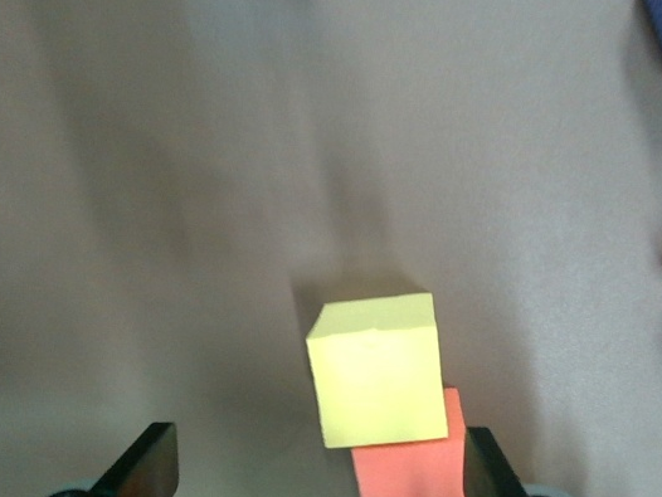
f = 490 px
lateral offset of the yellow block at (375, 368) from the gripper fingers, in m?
Right by 0.021 m

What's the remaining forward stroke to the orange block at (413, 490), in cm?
7.6 cm

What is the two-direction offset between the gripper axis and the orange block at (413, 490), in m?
Right by 0.041 m; down by 0.057 m

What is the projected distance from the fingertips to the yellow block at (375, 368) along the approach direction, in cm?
6.5 cm

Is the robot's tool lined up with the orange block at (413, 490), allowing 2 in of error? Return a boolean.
False

